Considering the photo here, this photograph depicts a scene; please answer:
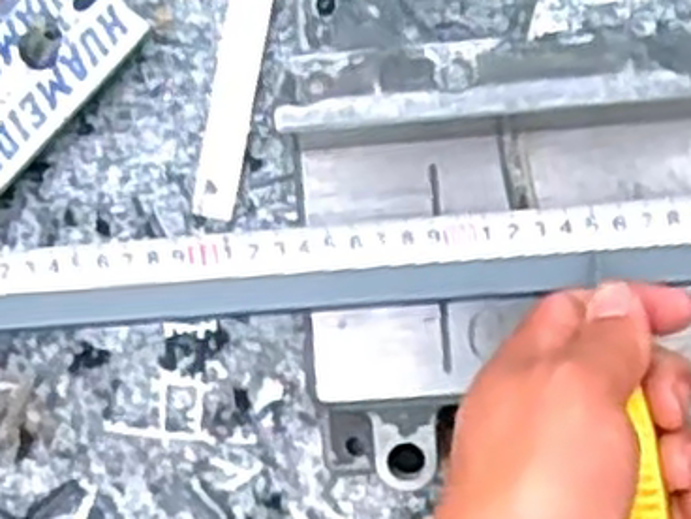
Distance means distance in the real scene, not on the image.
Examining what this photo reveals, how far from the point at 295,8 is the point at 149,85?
0.081 m

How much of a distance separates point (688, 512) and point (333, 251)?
16.0cm

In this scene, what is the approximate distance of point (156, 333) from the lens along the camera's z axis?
0.607 metres

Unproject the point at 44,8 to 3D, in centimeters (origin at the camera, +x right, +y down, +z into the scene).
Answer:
(-14.0, -11.6, 58.6)

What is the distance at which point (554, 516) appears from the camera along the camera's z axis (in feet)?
1.222

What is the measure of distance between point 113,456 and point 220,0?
0.737ft

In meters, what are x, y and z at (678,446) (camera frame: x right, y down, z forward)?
(0.113, 0.064, 0.434)

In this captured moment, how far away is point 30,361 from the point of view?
2.033 ft

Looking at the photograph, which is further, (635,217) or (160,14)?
(160,14)

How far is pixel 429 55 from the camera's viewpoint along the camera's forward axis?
19.65 inches

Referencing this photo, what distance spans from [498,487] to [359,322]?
0.148 m

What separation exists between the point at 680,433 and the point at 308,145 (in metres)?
0.187

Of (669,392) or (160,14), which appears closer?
(669,392)

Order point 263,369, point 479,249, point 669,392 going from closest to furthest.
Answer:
1. point 669,392
2. point 479,249
3. point 263,369

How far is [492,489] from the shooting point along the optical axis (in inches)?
15.03

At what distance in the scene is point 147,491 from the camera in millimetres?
610

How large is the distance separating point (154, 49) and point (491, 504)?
1.051 ft

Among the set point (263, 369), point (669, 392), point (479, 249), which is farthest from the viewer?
point (263, 369)

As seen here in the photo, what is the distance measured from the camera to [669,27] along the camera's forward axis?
19.45 inches

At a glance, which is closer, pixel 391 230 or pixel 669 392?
pixel 669 392

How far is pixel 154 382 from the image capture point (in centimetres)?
60.7

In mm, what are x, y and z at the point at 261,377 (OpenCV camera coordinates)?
(-39, 55, 598)

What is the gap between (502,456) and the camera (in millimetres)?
388
